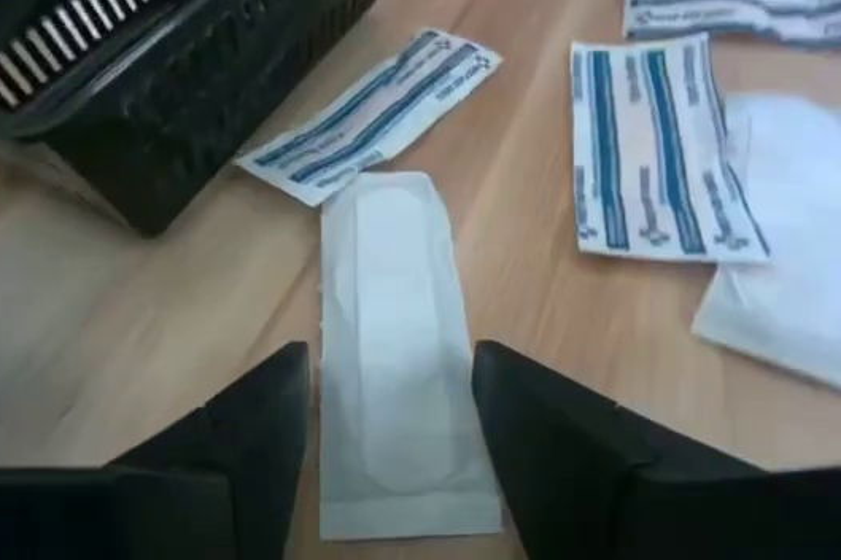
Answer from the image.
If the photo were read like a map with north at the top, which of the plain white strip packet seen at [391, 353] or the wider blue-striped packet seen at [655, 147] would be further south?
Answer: The plain white strip packet
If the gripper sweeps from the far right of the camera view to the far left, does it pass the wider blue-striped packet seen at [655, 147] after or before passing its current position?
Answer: Before
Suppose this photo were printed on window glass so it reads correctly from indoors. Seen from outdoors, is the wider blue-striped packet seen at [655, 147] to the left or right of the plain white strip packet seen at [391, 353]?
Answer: Left
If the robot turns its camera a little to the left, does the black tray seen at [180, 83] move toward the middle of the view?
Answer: Yes
